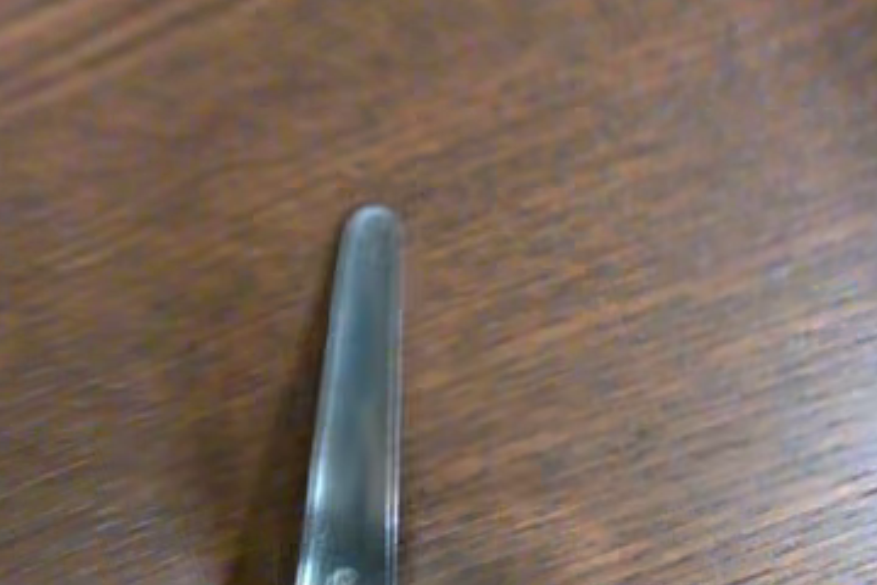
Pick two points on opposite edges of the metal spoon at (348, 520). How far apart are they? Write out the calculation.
Actual size ≈ 1.1 cm
Edges: (303, 519), (398, 522)
Size in pixels = √((398 - 303)² + (522 - 519)²) = 95 px
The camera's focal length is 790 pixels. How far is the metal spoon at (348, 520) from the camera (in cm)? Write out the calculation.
Distance from the camera = focal length × actual size / size in pixels = 790 × 1.1 / 95 = 9.1 cm
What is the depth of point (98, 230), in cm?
9.1
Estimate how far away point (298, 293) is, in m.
0.091
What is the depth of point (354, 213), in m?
0.089
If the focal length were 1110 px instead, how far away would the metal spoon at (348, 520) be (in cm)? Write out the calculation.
Distance from the camera = focal length × actual size / size in pixels = 1110 × 1.1 / 95 = 12.9 cm
